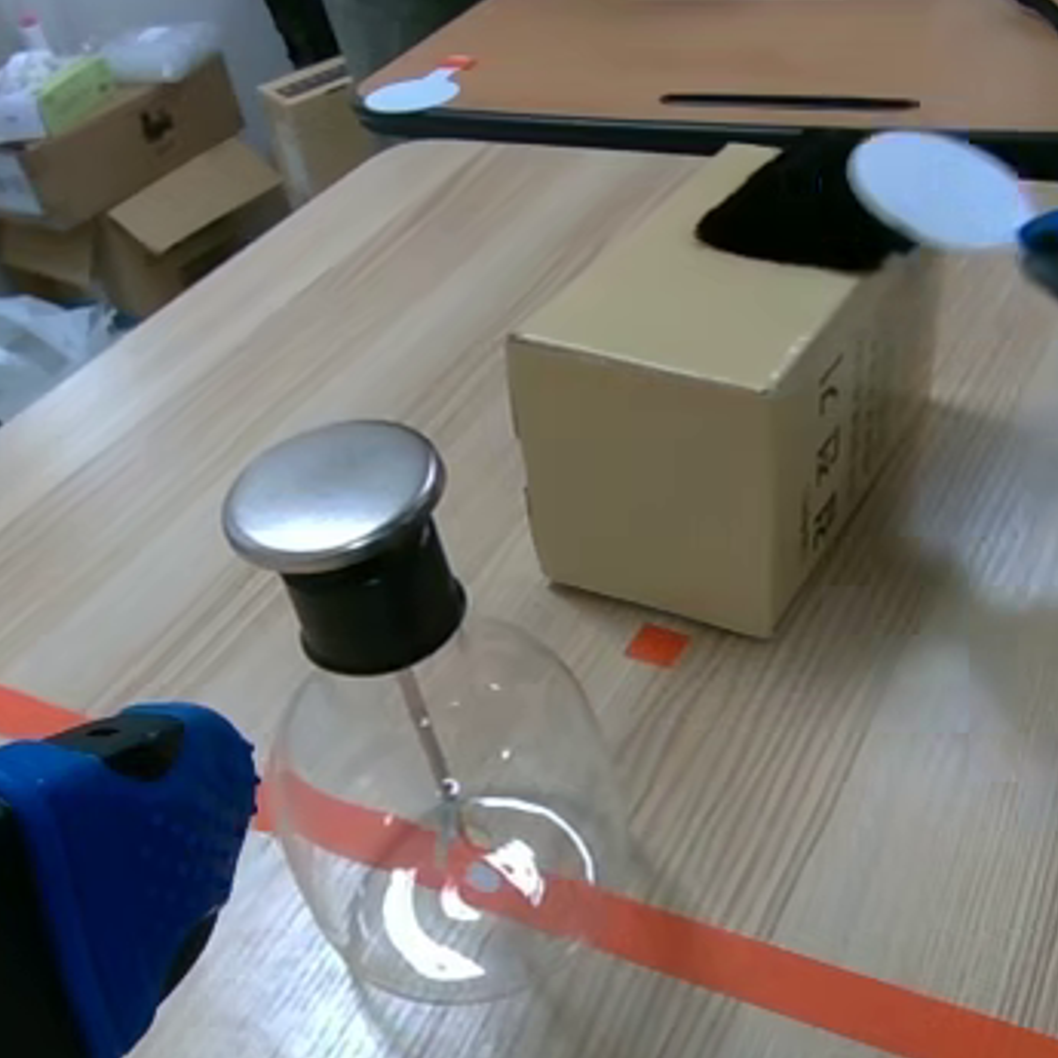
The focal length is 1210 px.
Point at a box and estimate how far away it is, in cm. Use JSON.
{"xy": [709, 406], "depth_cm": 37.6}
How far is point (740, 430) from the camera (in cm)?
37.6
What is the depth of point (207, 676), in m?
0.45
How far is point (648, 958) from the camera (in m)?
0.35
